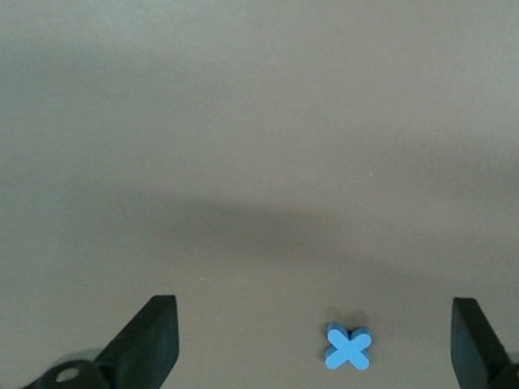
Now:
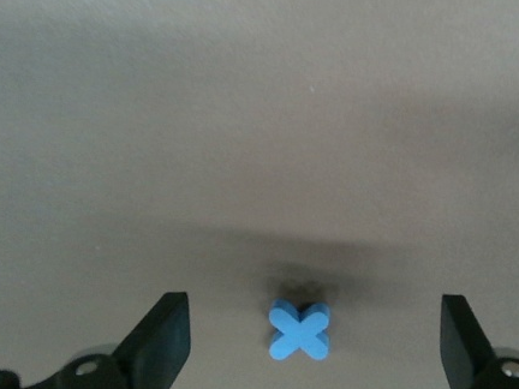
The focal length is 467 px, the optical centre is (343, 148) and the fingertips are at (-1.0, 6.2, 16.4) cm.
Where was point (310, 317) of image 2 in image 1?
[358, 337]
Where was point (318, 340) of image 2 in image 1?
[362, 355]
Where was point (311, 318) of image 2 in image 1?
[358, 338]
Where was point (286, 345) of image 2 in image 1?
[338, 358]
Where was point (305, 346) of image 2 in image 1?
[352, 359]
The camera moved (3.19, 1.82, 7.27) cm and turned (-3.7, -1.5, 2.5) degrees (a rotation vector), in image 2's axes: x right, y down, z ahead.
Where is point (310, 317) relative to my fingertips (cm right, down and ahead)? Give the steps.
Match in image 1: (358, 337)
Lens distortion: small
Corrected for the turn = (358, 337) rotated by (3.7, 1.5, -2.5) degrees = (377, 302)
Shift in x = 377 - 310 = 67 px
Pixels from centre = 377 - 343 = 34 px
Depth = (focal length × move right - pixels from centre × move ahead) / shift = (467 × 3.19 - 34 × 7.27) / 67 = (1489.73 - 247.18) / 67 = 1242.55 / 67 = 18.5 cm
Right of the camera = (x - centre x) × depth / focal length = (310 - 343) × 18.5 / 467 = -1.3 cm
Down from the camera = (y - centre y) × depth / focal length = (317 - 148) × 18.5 / 467 = 6.7 cm
Offset = (right, down, depth) - fingertips = (-1.3, 6.7, 18.5) - (-1.0, 6.2, 16.4) = (-0.3, 0.5, 2.1) cm
If I closed now, would that point be between the fingertips? no
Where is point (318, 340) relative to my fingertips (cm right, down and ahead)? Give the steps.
Match in image 1: (362, 355)
Lens distortion: small
Corrected for the turn = (362, 355) rotated by (3.7, 1.5, -2.5) degrees = (382, 319)
Shift in x = 382 - 318 = 64 px
Pixels from centre = 382 - 343 = 39 px
Depth = (focal length × move right - pixels from centre × move ahead) / shift = (467 × 3.19 - 39 × 7.27) / 64 = (1489.73 - 283.53) / 64 = 1206.2 / 64 = 18.8 cm
Right of the camera = (x - centre x) × depth / focal length = (318 - 343) × 18.8 / 467 = -1.0 cm
Down from the camera = (y - centre y) × depth / focal length = (340 - 148) × 18.8 / 467 = 7.7 cm
Offset = (right, down, depth) - fingertips = (-1.0, 7.7, 18.8) - (-1.0, 6.2, 16.4) = (0.0, 1.5, 2.4) cm
If I closed now, would that point be between the fingertips? no
